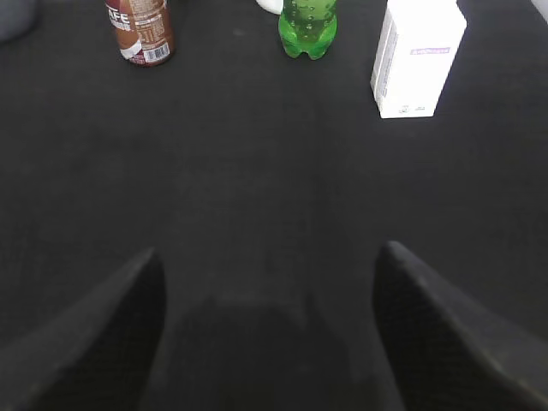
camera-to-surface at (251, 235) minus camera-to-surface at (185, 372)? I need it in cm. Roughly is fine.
5cm.
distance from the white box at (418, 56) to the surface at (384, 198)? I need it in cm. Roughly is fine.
12cm.
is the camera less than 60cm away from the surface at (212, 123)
Yep.
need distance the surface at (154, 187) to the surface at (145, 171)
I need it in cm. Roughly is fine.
2cm.
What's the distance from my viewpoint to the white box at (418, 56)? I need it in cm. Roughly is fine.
33cm.
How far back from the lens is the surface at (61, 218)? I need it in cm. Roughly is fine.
32cm.
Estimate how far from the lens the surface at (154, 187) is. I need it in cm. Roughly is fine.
33cm.
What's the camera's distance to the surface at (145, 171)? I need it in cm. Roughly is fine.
34cm.
